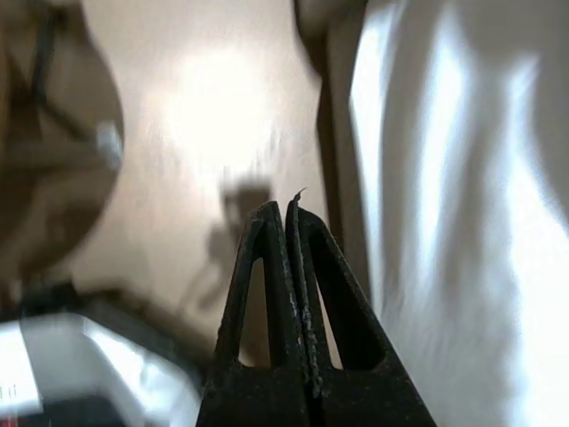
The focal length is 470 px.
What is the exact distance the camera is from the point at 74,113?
2.522 ft

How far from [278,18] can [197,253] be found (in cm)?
41.8

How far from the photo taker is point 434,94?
11.79 inches

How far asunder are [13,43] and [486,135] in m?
0.77

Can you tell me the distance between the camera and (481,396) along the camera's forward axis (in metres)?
0.29

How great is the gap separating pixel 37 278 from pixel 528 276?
79.5cm

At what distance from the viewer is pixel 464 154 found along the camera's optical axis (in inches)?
11.02

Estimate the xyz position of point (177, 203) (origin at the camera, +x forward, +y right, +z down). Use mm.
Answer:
(798, -185, -16)

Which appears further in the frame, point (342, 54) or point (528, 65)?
point (342, 54)

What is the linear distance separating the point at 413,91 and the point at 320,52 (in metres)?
0.49

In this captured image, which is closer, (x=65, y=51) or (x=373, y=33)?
(x=373, y=33)

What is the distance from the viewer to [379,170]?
448 millimetres

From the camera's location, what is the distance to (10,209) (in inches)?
30.86

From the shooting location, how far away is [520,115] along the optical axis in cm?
23.1

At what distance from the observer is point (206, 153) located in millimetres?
794

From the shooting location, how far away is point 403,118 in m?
0.35

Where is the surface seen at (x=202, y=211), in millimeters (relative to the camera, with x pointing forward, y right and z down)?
(800, -142, -3)

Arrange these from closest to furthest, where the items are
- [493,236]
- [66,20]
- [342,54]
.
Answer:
[493,236] → [342,54] → [66,20]

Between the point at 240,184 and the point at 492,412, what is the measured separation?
0.57 m

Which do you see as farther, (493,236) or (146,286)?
(146,286)

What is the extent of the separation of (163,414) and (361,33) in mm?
461

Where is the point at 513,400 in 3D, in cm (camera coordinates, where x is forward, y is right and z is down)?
(26.4, 12.3, 10.1)

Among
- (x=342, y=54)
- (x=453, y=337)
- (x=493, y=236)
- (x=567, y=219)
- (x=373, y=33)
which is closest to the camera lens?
(x=567, y=219)
